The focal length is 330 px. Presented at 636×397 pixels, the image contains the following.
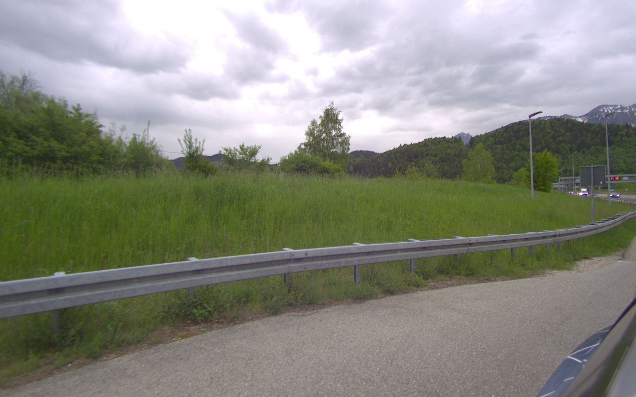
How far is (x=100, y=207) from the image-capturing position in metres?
6.47

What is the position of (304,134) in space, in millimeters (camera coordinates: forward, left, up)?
(44338, 1191, 7803)

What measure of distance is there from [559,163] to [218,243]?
52199 millimetres

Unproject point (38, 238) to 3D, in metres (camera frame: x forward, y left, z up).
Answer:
(5.12, 4.28, -0.66)

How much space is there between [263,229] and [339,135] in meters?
36.9

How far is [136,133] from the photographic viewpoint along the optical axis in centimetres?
1329

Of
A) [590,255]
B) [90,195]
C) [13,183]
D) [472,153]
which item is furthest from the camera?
[472,153]

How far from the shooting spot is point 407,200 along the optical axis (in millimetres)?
11738

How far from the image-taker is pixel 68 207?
6065 mm

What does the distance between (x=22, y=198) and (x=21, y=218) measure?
41 centimetres

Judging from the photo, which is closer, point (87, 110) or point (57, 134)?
point (57, 134)

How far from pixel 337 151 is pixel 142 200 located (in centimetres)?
3578

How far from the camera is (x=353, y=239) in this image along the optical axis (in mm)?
7657

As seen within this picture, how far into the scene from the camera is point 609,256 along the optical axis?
9170mm

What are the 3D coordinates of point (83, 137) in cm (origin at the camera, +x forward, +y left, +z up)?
(1191, 832, 199)

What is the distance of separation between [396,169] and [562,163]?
79.8 ft

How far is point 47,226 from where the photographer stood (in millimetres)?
5632

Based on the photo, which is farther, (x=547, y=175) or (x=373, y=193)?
(x=547, y=175)

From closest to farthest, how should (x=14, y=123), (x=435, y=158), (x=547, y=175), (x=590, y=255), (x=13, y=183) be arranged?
(x=13, y=183)
(x=590, y=255)
(x=14, y=123)
(x=435, y=158)
(x=547, y=175)

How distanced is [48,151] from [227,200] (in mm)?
6613

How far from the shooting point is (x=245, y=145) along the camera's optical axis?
1736 cm

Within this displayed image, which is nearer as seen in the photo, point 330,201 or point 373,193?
point 330,201

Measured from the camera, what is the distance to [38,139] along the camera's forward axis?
10.1 m
